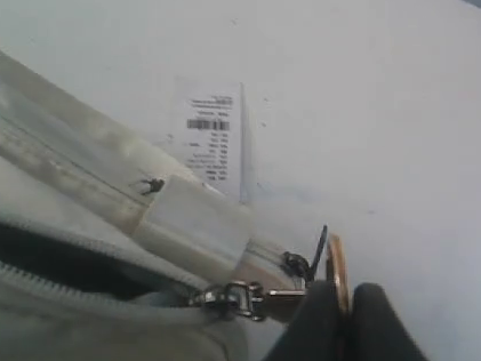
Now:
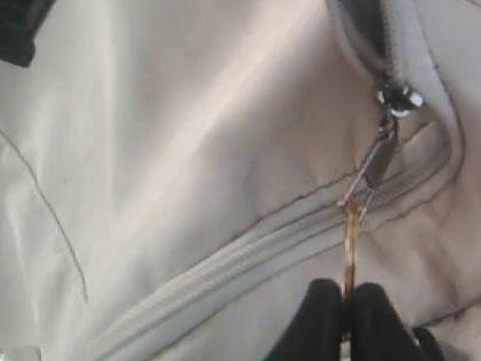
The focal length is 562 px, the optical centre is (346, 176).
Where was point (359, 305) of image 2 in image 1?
on the gripper
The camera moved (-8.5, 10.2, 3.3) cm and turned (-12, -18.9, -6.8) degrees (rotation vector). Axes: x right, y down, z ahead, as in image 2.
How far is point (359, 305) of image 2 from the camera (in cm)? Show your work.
In image 1: it moves with the camera, so can't triangulate
Depth by eye ~ 10.6 cm
